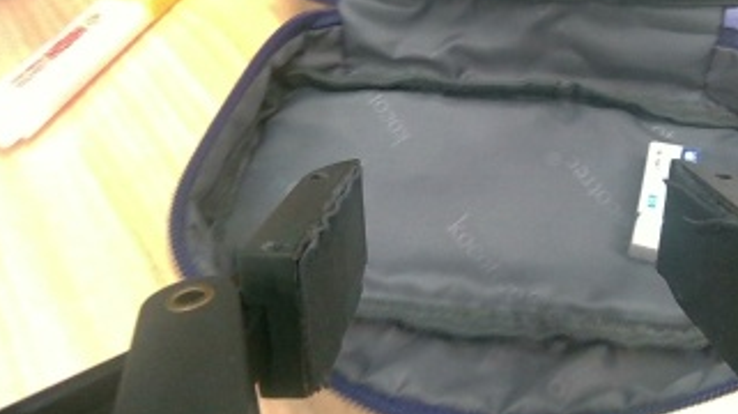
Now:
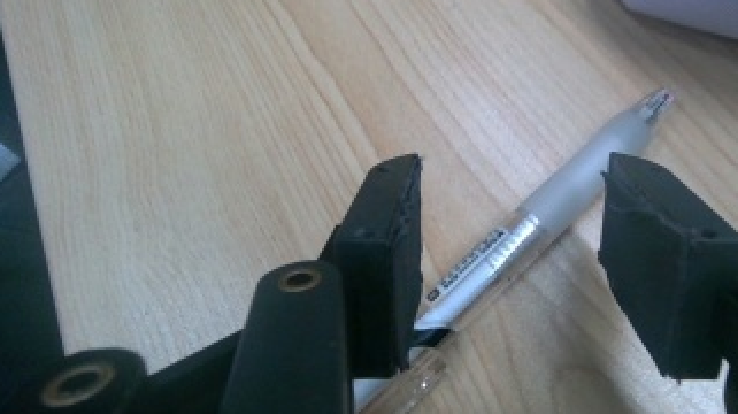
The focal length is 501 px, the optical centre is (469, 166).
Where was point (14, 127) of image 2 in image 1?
out of view
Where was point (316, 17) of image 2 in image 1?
out of view
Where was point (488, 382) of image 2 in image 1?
out of view
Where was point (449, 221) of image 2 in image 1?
out of view
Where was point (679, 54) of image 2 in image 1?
hidden
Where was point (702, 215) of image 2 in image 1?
on the gripper
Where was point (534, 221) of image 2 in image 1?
out of view
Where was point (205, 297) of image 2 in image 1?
out of view
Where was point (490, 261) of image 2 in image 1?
out of view
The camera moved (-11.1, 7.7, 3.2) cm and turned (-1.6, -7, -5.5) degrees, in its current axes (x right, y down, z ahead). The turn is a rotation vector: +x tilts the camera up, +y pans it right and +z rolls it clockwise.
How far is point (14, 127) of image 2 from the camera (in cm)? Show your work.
Same point in image 1: out of view, so can't triangulate
Estimated depth ≈ 15.9 cm
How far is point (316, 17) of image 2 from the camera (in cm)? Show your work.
Same point in image 1: out of view, so can't triangulate
Estimated depth ≈ 16.3 cm
